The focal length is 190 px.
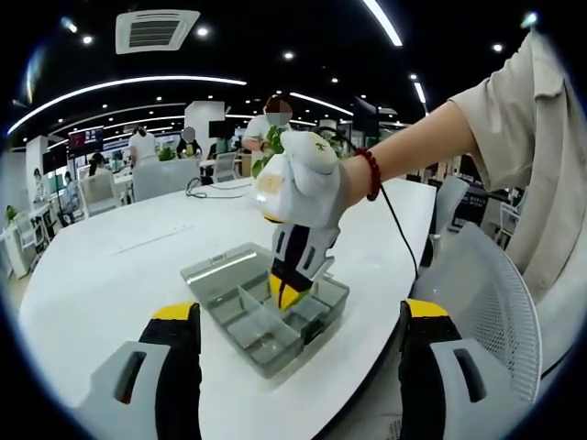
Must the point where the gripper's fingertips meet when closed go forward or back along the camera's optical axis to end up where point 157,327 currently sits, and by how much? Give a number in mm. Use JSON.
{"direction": "back", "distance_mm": 51}

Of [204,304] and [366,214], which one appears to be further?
[366,214]

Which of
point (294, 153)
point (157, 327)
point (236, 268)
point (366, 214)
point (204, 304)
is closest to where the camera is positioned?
point (157, 327)

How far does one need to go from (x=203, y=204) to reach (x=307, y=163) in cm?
73.7

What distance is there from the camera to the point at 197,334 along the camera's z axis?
0.081 metres

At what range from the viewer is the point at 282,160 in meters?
0.144

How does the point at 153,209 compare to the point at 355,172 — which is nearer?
the point at 355,172

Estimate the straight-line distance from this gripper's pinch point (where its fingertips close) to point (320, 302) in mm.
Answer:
110

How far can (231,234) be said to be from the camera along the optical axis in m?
0.500

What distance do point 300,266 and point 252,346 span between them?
125mm

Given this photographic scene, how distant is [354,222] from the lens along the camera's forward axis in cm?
59.6

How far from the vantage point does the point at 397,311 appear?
25.2 centimetres

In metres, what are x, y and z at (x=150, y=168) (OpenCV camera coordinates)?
(-0.868, -0.301, 0.865)

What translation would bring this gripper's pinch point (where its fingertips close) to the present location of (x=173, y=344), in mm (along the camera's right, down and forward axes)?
(-57, -5, -59)

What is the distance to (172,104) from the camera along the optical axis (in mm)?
4005

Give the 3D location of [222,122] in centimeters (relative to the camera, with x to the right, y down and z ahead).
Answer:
(-153.7, -196.7, 335.1)

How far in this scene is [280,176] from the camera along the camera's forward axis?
14.2 centimetres

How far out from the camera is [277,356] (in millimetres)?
152

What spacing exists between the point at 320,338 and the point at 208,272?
20.8 cm

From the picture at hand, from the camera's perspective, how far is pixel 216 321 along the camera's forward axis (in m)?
0.189

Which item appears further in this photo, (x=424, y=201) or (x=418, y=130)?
(x=424, y=201)

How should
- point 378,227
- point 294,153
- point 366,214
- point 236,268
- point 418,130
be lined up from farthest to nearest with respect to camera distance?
point 366,214 → point 378,227 → point 236,268 → point 418,130 → point 294,153

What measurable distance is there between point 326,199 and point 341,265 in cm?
25.9

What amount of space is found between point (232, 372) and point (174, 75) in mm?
4748

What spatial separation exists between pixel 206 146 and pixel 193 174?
434.6 centimetres

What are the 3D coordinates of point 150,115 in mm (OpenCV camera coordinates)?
(-4614, -3268, 4052)

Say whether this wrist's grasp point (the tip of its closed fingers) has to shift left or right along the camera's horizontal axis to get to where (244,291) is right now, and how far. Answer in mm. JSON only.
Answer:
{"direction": "left", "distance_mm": 73}
